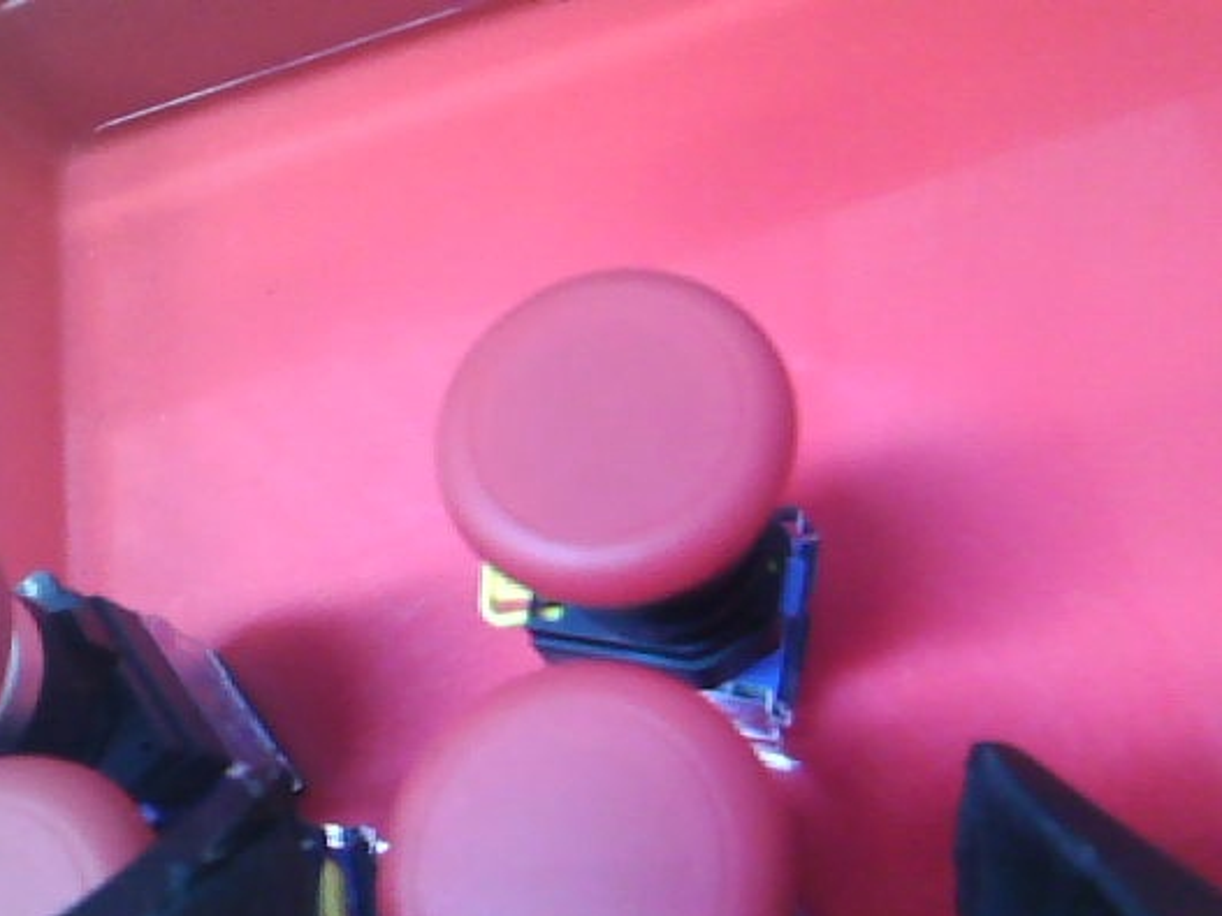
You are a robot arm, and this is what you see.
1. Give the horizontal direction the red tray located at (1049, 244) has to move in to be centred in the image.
Left
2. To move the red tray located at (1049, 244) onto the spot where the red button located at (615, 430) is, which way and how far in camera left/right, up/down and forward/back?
7.6 cm to the left / 4.0 cm down / 8.5 cm back
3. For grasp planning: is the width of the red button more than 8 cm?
No
